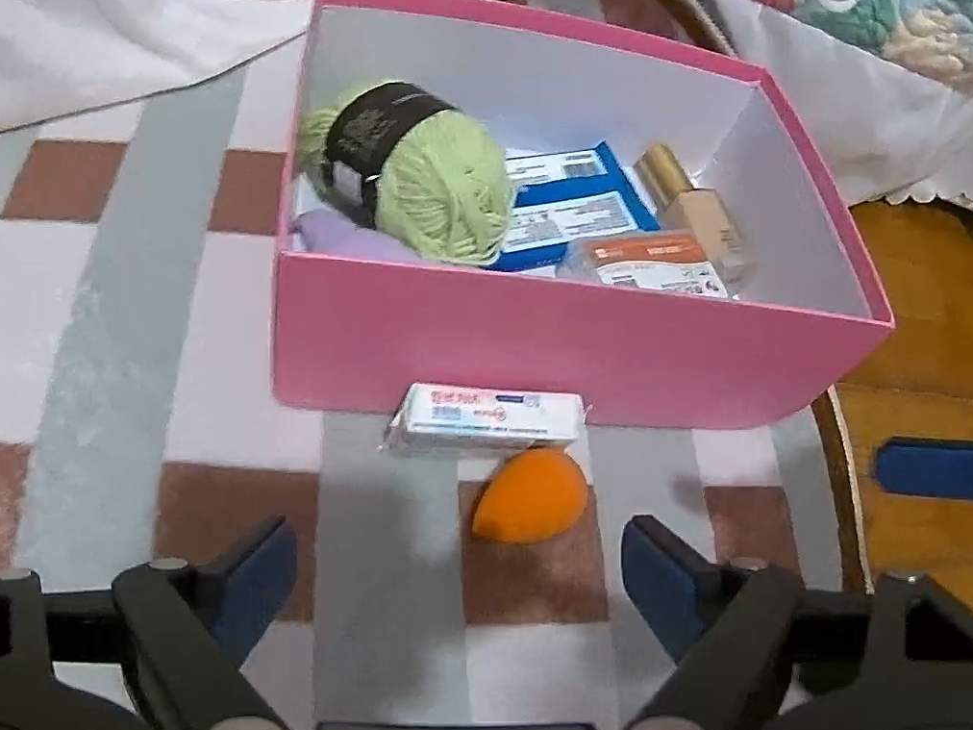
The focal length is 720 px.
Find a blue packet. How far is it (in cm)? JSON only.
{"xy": [568, 199], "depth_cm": 41.7}
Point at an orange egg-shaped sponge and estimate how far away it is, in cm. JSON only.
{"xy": [529, 497], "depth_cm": 29.7}
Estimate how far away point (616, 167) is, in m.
0.443
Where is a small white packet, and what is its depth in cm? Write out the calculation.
Location: (493, 417)
Endpoints: (394, 416), (582, 429)
Span in pixels = √((582 - 394)² + (429 - 416)²) = 188 px
Physical span ≈ 8.2 cm
Depth = focal length × physical span / span in pixels = 720 × 8.2 / 188 = 31.4 cm
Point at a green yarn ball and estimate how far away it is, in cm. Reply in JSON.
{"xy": [434, 174], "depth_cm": 32.6}
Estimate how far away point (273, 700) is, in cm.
25.6
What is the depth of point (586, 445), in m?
0.353
